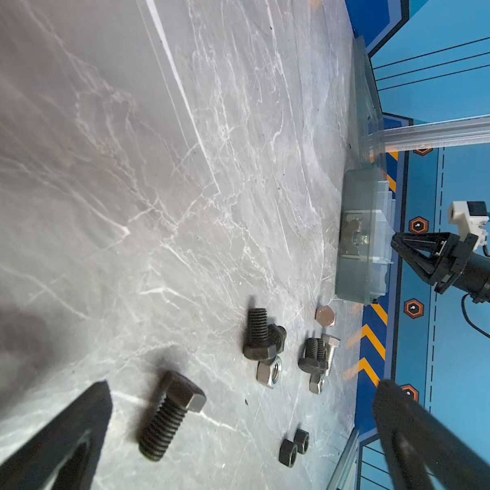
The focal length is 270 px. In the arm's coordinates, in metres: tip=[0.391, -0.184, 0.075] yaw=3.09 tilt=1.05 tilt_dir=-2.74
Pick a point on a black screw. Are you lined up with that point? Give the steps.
Black screw: pixel (170, 413)
Going straight down, the gripper lands at: (129, 353)
Error right in the picture ≈ 0.013 m
Error up in the picture ≈ -0.030 m
Picture right, in the arm's axes = (cos(yaw), sin(yaw)) = (cos(3.09), sin(3.09)) = (-0.999, 0.052)
Picture up, in the arm's axes = (-sin(yaw), cos(yaw)) = (-0.052, -0.999)
Move = error right × picture right + error up × picture up = 0.013 × (-0.999, 0.052) + (-0.030) × (-0.052, -0.999) = (-0.011, 0.031) m
New position = tip + move = (0.391, -0.184) + (-0.011, 0.031) = (0.380, -0.153) m
Distance to move = √((-0.011)² + 0.031²) = 0.033 m
Lined up (within 0.02 m)? 0.033 ≥ 0.02, so no
